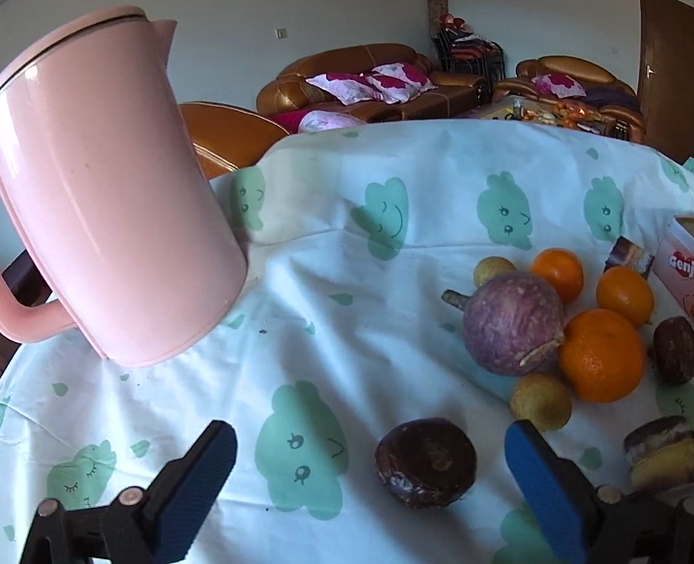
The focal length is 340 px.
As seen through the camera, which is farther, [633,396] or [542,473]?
[633,396]

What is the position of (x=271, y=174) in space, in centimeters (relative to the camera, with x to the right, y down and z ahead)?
(-6.1, -8.8, 26.4)

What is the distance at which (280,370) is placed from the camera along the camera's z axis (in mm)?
168

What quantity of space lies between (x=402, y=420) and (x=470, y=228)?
0.159 m

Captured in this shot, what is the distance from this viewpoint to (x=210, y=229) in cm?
21.6

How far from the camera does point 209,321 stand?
0.211 meters

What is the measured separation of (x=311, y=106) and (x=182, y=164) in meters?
2.203

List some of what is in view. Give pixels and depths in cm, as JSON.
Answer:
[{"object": "dark round fruit", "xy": [426, 461], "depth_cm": 10.6}]

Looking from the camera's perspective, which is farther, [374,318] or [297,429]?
[374,318]

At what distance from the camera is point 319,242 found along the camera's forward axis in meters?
0.229

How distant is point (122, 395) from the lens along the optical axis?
0.589 ft

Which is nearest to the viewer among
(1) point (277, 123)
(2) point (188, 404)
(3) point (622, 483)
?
(3) point (622, 483)

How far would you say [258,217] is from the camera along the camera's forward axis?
0.272 m

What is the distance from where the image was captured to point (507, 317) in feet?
0.412

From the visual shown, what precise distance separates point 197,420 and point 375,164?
0.211m

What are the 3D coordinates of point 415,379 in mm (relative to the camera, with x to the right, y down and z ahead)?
(32, 45, 151)

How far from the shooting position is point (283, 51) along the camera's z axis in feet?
7.335

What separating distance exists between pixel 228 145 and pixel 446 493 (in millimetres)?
1055
